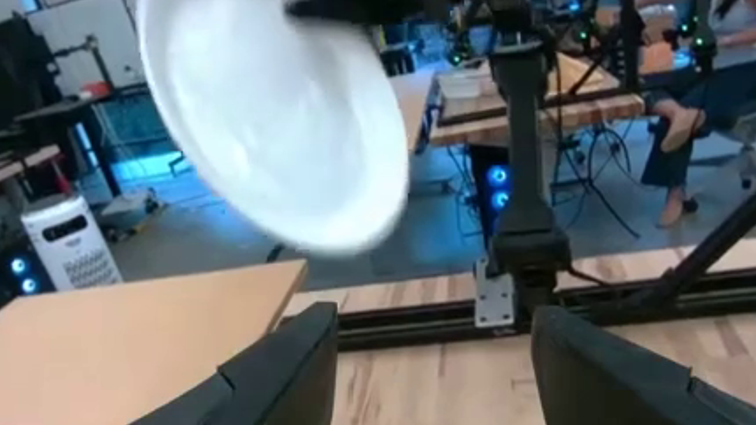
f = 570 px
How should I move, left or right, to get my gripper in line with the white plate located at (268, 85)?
Left

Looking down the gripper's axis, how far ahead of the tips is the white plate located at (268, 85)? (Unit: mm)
334 mm

